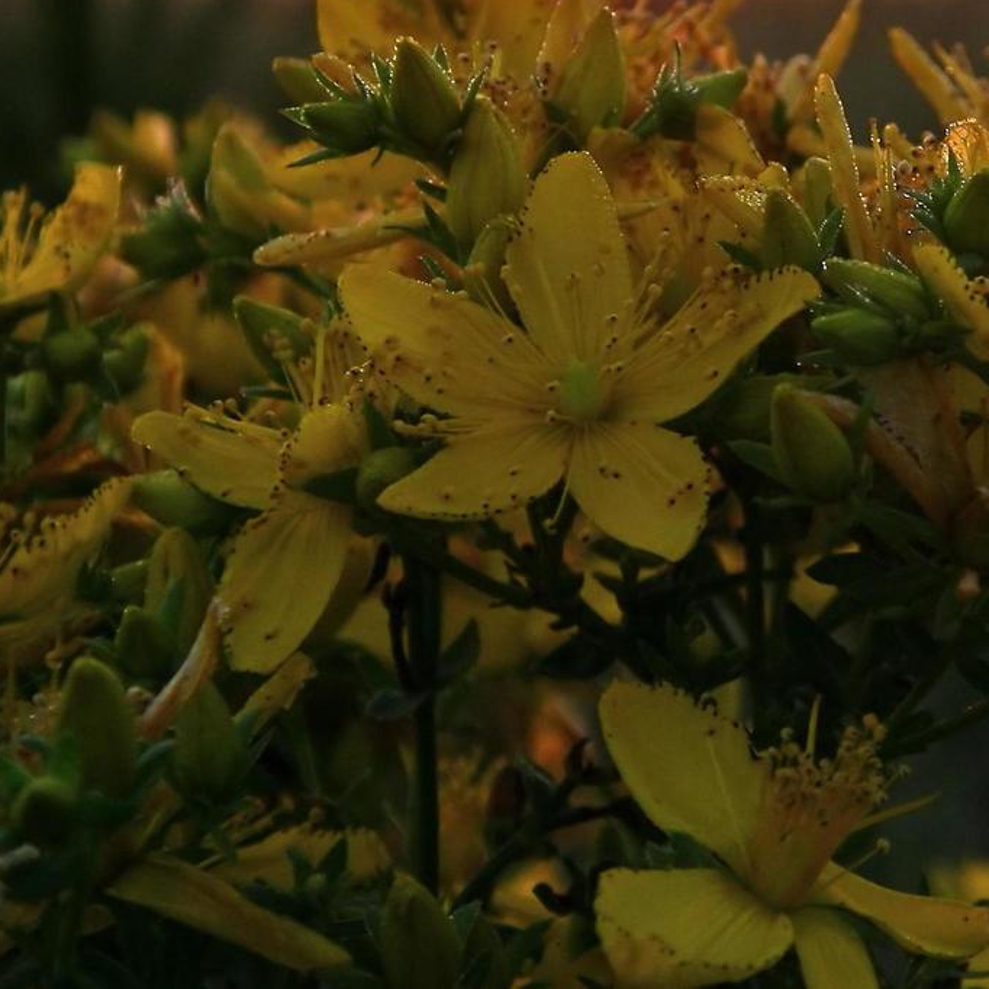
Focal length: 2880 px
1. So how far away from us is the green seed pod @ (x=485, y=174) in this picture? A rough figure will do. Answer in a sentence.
From the viewpoint of this photo, the green seed pod @ (x=485, y=174) is 6 inches away.
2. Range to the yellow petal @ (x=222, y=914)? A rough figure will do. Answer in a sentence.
The yellow petal @ (x=222, y=914) appears at a camera distance of 6 inches.
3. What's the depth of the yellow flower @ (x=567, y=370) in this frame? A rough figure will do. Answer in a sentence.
Relative to the camera, the yellow flower @ (x=567, y=370) sits at a depth of 6 inches.
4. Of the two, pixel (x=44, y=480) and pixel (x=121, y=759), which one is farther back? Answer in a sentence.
Out of pixel (x=44, y=480) and pixel (x=121, y=759), the one further from the camera is pixel (x=44, y=480).
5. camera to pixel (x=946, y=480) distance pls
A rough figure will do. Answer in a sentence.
The camera is separated from pixel (x=946, y=480) by 6 inches.
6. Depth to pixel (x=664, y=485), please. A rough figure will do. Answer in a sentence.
Pixel (x=664, y=485) has a depth from the camera of 6 inches.
